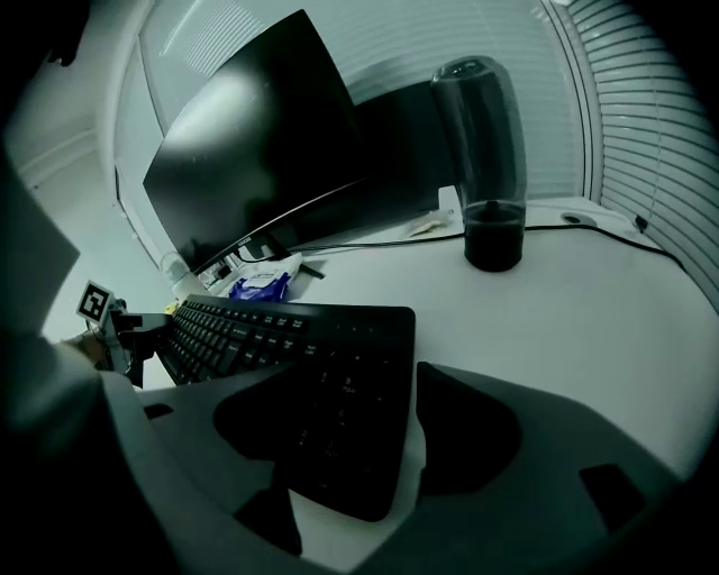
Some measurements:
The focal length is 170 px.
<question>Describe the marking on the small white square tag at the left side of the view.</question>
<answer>It has a black-and-white blocky square pattern, like a fiducial marker.</answer>
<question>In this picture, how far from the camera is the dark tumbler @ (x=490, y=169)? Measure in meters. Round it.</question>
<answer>0.11 m</answer>
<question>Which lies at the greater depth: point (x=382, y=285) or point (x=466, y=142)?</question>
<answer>Point (x=382, y=285)</answer>
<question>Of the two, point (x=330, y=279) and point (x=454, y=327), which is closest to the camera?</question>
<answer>Point (x=454, y=327)</answer>
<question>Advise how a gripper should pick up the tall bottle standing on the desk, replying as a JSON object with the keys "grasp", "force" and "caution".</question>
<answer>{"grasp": "close the fingers around the sides of the body", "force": "gentle but firm", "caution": "keep it upright and avoid snagging the cable running behind it"}</answer>
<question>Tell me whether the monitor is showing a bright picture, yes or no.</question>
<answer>No, its screen is dark.</answer>
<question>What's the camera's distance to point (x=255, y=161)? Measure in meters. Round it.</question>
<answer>0.23 m</answer>
